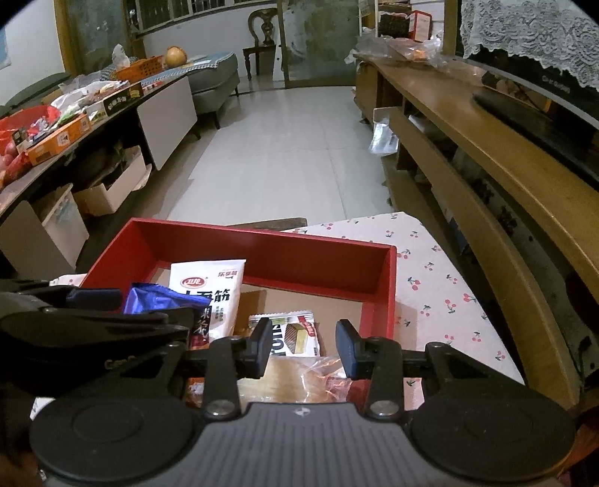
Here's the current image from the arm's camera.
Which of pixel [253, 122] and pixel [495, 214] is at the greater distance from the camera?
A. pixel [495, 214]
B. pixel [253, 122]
B
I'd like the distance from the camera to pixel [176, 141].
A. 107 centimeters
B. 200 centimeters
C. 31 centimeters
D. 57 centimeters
A
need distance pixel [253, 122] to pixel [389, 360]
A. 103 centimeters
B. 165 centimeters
B
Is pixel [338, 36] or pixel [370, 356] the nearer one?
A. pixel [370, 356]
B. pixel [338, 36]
A
